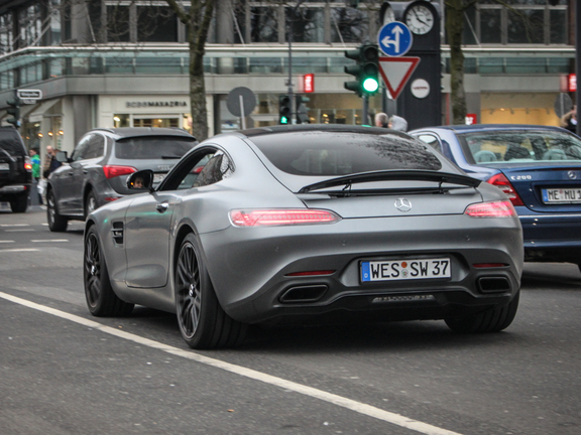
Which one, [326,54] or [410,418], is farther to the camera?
[326,54]

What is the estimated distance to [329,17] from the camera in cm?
4952

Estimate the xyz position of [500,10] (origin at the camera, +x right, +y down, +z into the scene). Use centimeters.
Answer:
(988, -974, 5179)

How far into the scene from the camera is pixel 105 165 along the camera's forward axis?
17496 millimetres

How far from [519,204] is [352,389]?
477 centimetres

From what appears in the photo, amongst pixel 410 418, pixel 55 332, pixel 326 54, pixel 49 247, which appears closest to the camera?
pixel 410 418

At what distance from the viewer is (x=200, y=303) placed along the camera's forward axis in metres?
6.42

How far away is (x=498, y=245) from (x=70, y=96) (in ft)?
140

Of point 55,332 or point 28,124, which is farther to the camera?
point 28,124

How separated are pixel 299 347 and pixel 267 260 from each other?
80cm

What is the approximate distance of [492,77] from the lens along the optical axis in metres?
51.8

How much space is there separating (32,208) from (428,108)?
1527cm

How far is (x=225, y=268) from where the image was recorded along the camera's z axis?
618 cm

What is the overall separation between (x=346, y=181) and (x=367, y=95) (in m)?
13.1

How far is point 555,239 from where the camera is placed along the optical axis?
379 inches

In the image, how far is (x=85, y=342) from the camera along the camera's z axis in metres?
7.02

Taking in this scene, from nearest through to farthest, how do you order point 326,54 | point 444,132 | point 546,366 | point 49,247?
1. point 546,366
2. point 444,132
3. point 49,247
4. point 326,54

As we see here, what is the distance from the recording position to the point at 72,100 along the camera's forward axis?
47.4 metres

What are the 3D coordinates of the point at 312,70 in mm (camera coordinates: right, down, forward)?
(978, -6616, 49743)

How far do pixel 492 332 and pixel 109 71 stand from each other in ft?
137

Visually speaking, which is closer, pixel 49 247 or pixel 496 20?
pixel 49 247

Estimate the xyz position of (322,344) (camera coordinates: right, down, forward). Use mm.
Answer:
(193, 776, 6709)

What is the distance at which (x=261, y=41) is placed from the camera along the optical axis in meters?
49.5
